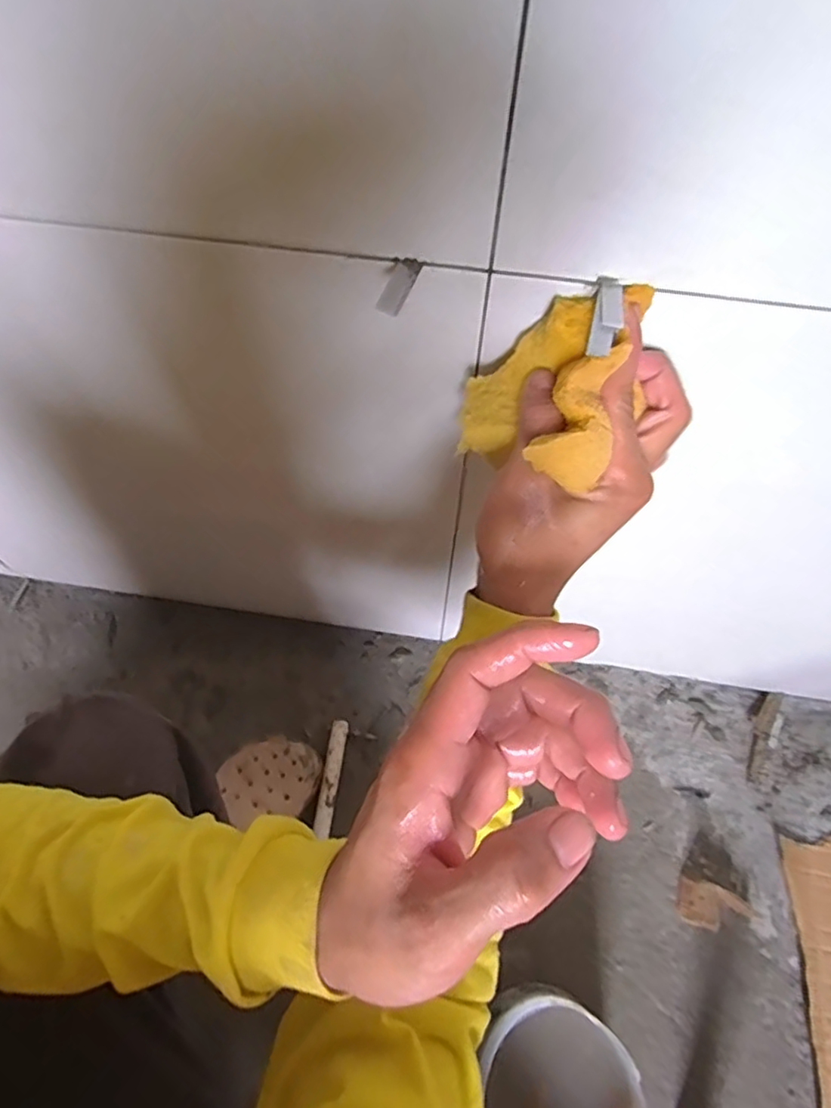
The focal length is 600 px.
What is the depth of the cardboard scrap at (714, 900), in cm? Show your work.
Opposite edges: (676, 897), (753, 915)
Physical size ~ 9.0 cm
Size in pixels = sqrt((753 - 676)**2 + (915 - 897)**2) = 79 px
Depth = focal length * physical size / size in pixels = 600 * 9.0 / 79 = 68.4 cm
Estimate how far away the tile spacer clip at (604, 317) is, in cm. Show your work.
Opposite edges: (615, 278), (601, 358)
Physical size ~ 3.6 cm
Size in pixels = sqrt((615 - 601)**2 + (358 - 278)**2) = 81 px
Depth = focal length * physical size / size in pixels = 600 * 3.6 / 81 = 26.7 cm
